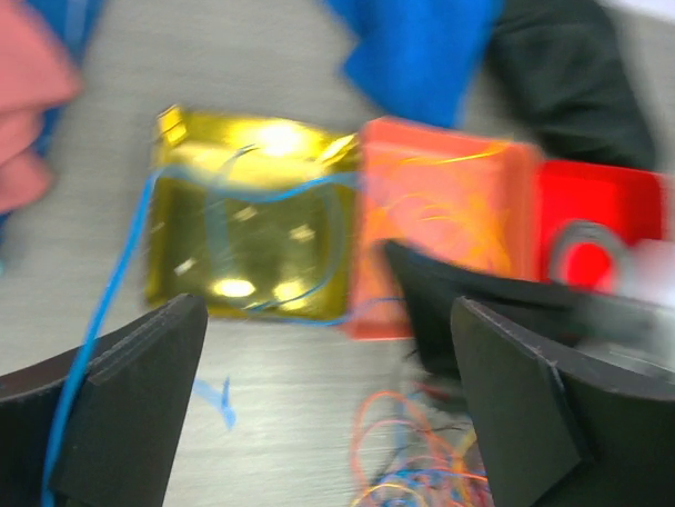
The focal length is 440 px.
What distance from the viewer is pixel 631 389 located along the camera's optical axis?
70mm

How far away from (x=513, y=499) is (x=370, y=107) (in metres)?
0.411

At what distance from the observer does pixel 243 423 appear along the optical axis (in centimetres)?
40.5

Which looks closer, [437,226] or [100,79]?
[100,79]

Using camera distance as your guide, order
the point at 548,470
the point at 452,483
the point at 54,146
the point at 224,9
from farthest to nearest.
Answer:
the point at 452,483 → the point at 224,9 → the point at 54,146 → the point at 548,470

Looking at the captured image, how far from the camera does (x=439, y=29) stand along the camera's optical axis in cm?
43.5

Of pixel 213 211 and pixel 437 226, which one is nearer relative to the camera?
pixel 213 211

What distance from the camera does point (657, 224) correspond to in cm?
49.4

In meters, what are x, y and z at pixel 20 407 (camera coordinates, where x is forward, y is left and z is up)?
(0.062, 0.045, -0.022)

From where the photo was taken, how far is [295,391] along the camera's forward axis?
1.377 ft

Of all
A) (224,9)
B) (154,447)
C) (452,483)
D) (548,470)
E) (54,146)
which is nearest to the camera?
(548,470)

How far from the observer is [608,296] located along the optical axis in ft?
0.643

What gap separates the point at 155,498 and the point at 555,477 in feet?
0.306

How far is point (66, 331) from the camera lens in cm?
36.8

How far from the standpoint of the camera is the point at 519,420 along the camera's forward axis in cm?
9.6

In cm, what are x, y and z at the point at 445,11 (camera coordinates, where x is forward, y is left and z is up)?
(43.5, -10.9, 24.3)

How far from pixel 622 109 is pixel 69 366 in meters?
0.565

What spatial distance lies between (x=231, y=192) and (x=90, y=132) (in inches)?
5.16

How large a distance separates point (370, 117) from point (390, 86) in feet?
0.124

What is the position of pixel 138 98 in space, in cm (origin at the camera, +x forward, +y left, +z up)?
(39.2, 18.0, 14.0)

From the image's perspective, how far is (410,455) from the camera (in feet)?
1.467

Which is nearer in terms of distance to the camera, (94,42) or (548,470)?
(548,470)

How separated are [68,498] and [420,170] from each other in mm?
433
